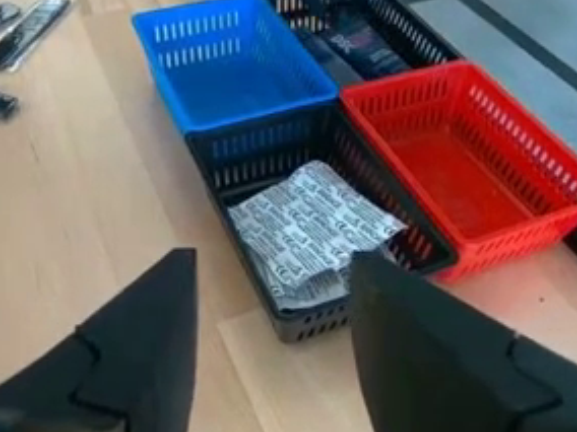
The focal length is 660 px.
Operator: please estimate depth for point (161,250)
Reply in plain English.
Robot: Looks like 429 mm.
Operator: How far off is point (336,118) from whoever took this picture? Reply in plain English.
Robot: That's 458 mm.
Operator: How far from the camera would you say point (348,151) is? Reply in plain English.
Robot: It's 453 mm away.
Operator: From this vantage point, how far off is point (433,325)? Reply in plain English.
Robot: That's 81 mm.
